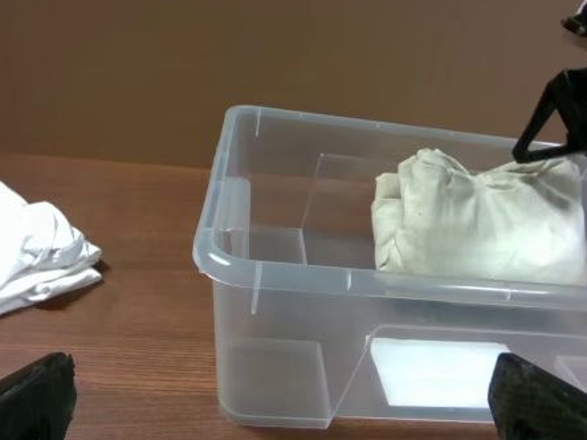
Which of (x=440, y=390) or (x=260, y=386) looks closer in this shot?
(x=260, y=386)

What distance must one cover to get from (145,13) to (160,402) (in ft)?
1.401

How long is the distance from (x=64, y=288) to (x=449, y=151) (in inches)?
15.19

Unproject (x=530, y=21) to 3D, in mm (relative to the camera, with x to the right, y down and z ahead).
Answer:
(294, -246, 535)

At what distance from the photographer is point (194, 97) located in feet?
1.807

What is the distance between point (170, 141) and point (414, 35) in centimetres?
34.1

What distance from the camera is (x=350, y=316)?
0.700ft

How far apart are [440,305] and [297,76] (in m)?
0.409

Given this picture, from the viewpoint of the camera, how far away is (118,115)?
555 mm

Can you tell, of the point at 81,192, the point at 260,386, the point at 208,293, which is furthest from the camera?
the point at 81,192

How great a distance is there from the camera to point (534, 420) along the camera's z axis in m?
0.080

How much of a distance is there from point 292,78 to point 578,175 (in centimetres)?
33.5

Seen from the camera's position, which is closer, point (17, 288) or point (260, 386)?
point (260, 386)

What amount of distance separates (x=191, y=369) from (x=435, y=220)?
0.229 m

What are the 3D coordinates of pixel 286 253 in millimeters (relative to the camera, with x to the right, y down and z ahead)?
(-7, 35, 443)

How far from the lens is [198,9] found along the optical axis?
0.497m

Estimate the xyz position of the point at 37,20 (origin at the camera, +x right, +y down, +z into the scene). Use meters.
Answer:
(-0.296, -0.230, 0.489)

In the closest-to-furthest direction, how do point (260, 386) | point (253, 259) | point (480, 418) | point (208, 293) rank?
point (260, 386)
point (480, 418)
point (208, 293)
point (253, 259)

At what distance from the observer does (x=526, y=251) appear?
37.3cm

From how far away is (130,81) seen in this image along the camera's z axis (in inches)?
20.98

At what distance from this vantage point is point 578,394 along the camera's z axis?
0.239 ft

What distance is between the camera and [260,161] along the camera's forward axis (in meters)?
0.439

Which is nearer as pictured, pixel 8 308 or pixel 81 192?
pixel 8 308
